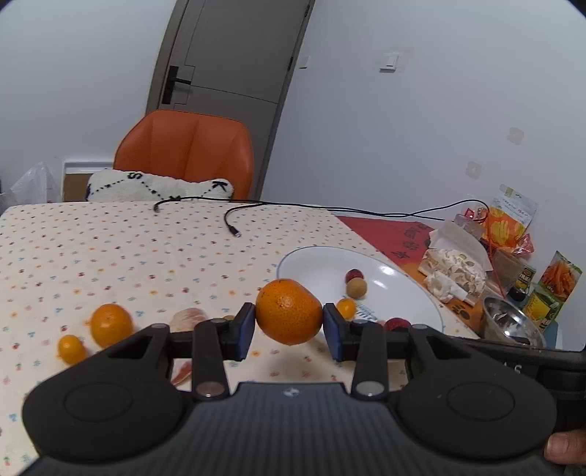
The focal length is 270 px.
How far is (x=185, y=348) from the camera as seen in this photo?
9.3cm

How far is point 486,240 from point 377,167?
1.949 feet

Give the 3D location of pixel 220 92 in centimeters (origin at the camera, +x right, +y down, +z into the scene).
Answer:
(-43.2, -92.8, 144.0)

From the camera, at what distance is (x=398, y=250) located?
57.2cm

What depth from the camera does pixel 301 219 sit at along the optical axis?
55.9cm

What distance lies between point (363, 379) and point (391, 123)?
1.161 metres

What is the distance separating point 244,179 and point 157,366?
2.581 ft

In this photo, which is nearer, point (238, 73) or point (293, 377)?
point (293, 377)

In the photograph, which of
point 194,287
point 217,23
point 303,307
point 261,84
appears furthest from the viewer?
point 261,84

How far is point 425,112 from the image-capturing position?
34.14 inches

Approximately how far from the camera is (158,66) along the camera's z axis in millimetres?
1162

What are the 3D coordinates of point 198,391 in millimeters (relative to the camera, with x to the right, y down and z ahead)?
(-23, 37, 59)

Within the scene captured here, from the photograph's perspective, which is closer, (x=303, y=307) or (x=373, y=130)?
(x=303, y=307)

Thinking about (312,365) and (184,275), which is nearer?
(312,365)

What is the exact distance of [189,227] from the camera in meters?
0.409

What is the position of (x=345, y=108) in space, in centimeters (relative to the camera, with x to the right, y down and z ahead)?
(27.0, -67.8, 122.3)

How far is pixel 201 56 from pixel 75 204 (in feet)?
4.489

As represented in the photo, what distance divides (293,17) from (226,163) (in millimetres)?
1388

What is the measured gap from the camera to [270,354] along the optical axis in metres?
0.233

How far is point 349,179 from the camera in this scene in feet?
4.056

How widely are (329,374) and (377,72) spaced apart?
1.266 metres

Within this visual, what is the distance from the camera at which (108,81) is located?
105.4 cm

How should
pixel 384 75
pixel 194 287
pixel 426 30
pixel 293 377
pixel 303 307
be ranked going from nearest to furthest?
pixel 303 307, pixel 293 377, pixel 194 287, pixel 426 30, pixel 384 75
